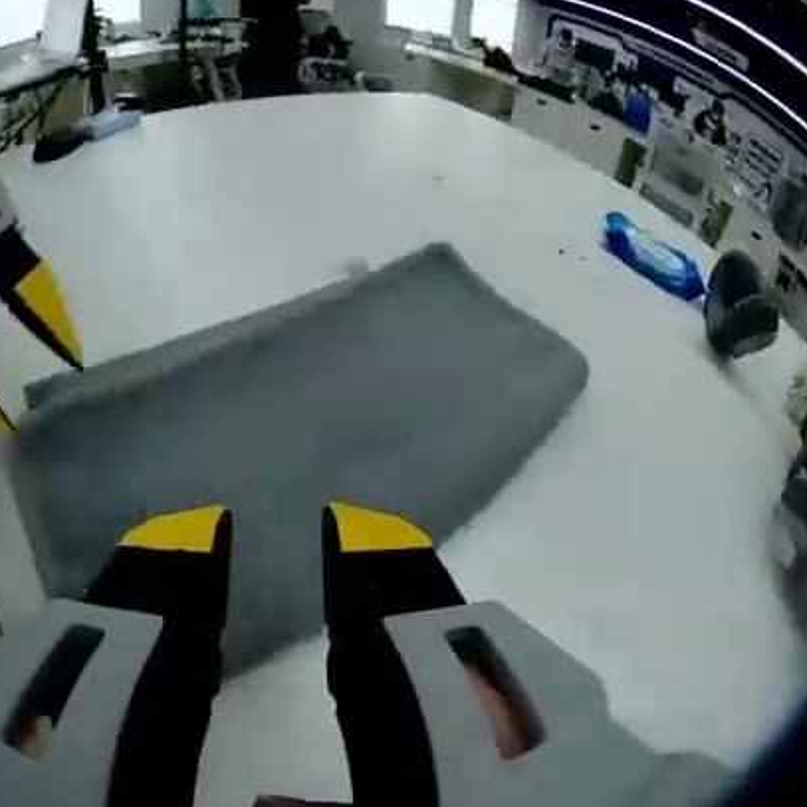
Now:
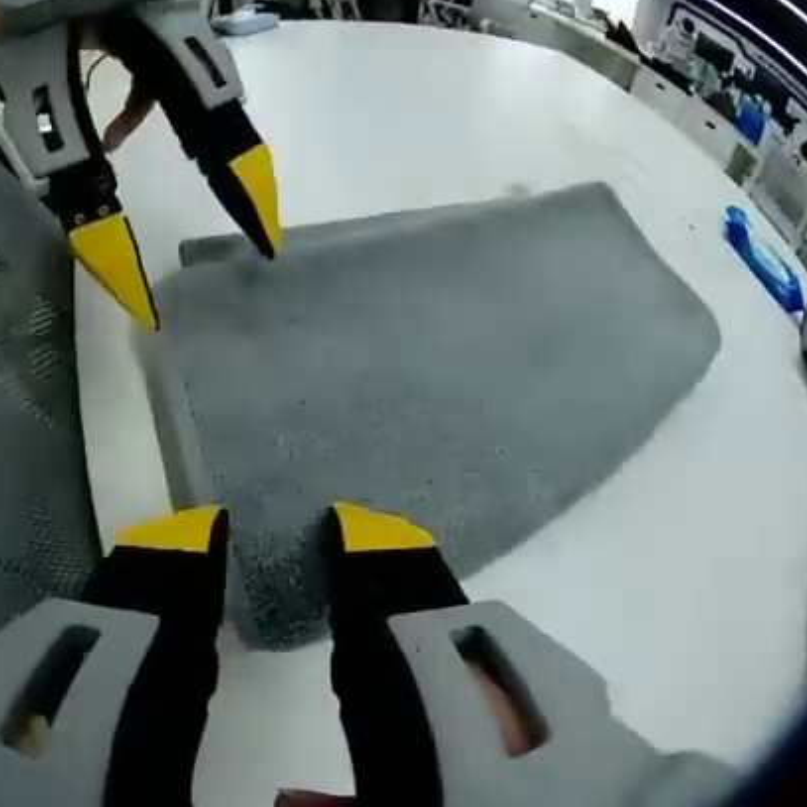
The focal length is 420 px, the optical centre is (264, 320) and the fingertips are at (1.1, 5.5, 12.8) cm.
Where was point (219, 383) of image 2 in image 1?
[73, 506]
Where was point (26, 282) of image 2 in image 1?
out of view
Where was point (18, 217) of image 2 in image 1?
out of view
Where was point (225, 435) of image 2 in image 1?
[70, 546]
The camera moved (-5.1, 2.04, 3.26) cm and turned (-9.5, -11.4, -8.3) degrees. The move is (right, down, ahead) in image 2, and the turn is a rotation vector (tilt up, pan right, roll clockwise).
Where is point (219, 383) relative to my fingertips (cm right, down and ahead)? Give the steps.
In image 1: (73, 506)
Lens distortion: too large to triangulate
Depth ≈ 16.8 cm
Right of the camera = (x − centre x) × depth ÷ focal length = (219 − 264) × 16.8 ÷ 420 = -1.8 cm
Down from the camera = (y − centre y) × depth ÷ focal length = (383 − 320) × 16.8 ÷ 420 = 2.5 cm
From the fingertips = (right, down, depth) − fingertips = (-1.8, 2.5, 16.8) − (1.1, 5.5, 12.8) = (-2.9, -3.0, 4.0) cm
Between the fingers? no
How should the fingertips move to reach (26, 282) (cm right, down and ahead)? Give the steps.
In image 1: out of view, so can't triangulate
Depth ≈ 19.6 cm
Right of the camera ≈ -12.6 cm
Down from the camera ≈ -2.0 cm
From the fingertips = (right, down, depth) − fingertips = (-12.6, -2.0, 19.6) − (1.1, 5.5, 12.8) = (-13.7, -7.5, 6.8) cm
Between the fingers? no
